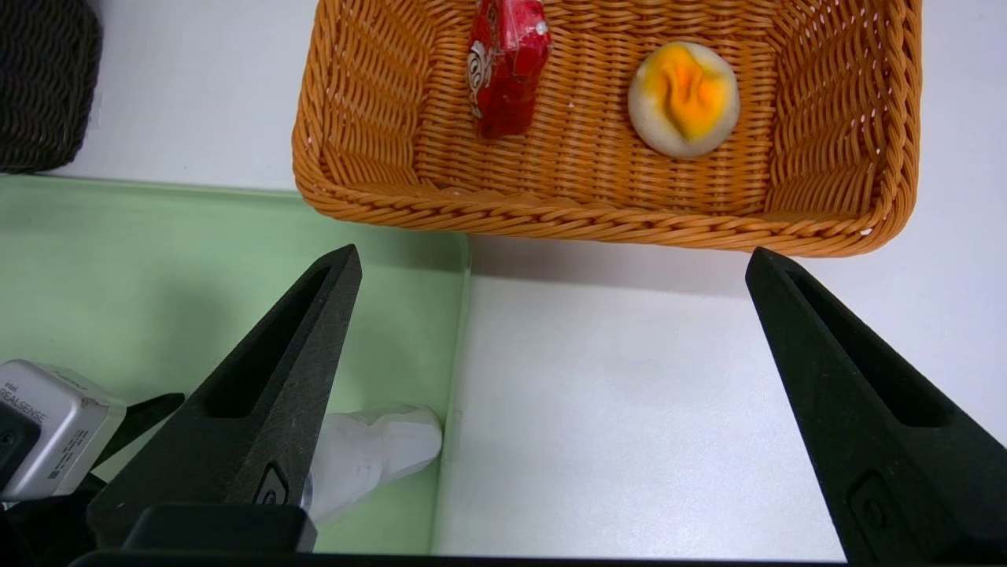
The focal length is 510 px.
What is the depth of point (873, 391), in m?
0.076
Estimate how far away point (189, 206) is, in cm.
36.4
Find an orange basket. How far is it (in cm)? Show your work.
Position in the image: (598, 224)
Opposite edges: (293, 129), (920, 129)
Size in the image = 920 - 293 = 627 px
Physical size ≈ 29.6 cm
Depth = focal length · physical size / size in the image = 510 · 29.6 / 627 = 24.1 cm
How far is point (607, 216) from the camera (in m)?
0.234
